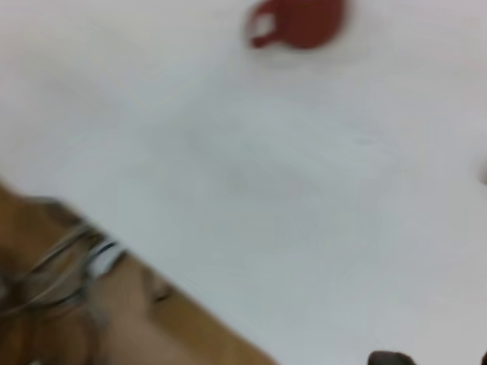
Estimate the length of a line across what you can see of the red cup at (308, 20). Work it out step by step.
Physical size ≈ 10.6 cm
Edges: (249, 20), (342, 20)
Size in pixels = 342 − 249 = 93 px
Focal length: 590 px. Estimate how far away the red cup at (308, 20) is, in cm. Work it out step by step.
Distance = focal length × physical size / size in pixels = 590 × 10.6 / 93 = 67.2 cm
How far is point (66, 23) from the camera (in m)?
0.778
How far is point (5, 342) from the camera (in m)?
1.588
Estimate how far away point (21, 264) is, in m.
1.669
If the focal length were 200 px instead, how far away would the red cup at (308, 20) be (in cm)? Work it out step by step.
Distance = focal length × physical size / size in pixels = 200 × 10.6 / 93 = 22.8 cm
